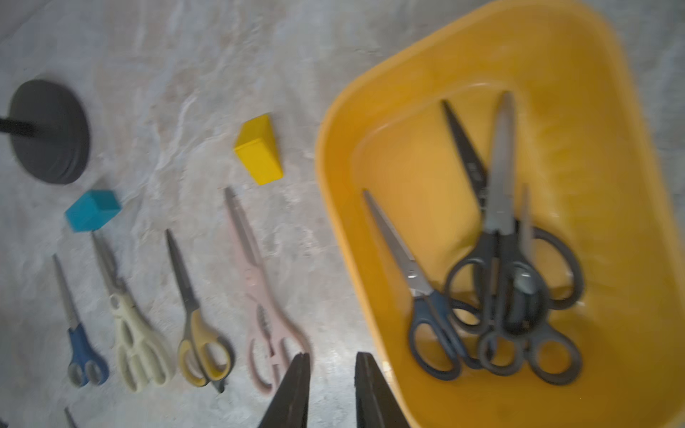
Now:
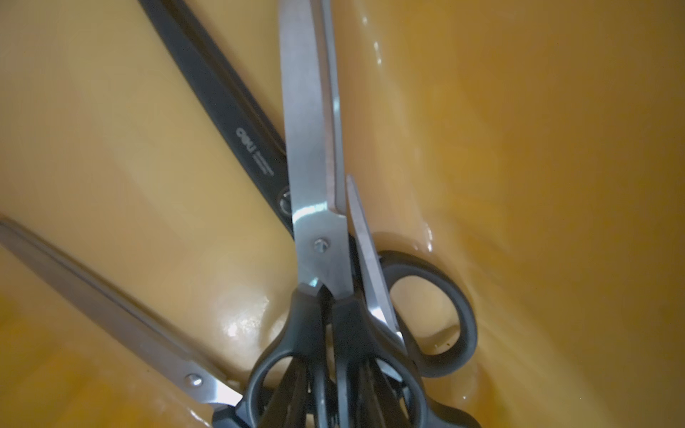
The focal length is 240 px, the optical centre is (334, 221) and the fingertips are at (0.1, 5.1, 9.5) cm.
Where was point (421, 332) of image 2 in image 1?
[550, 284]
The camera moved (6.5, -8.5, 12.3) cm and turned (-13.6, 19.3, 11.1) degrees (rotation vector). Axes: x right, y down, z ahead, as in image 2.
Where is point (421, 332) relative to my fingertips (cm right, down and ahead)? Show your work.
Match in image 1: (550, 284)
Lens distortion: small
Without the rotation = (550, 284) rotated by (13.6, -19.3, -11.1) degrees = (434, 192)
Disparity in y = 192 - 332 = -140 px
Pixels from centre = 192 - 221 = -29 px
Depth = (focal length * move down - pixels from centre * move ahead) / disparity = (240 * (-8.5) - (-29) * 12.3) / (-140) = (-2040 - (-356.7)) / (-140) = -1683.3 / (-140) = 12.0 cm
Right of the camera ~ 4.4 cm
Down from the camera ~ 5.2 cm
Offset = (right, down, depth) - fingertips = (4.4, 5.2, 12.0) - (0.1, 5.1, 9.5) = (4.3, 0.1, 2.5) cm
Between the fingers? no
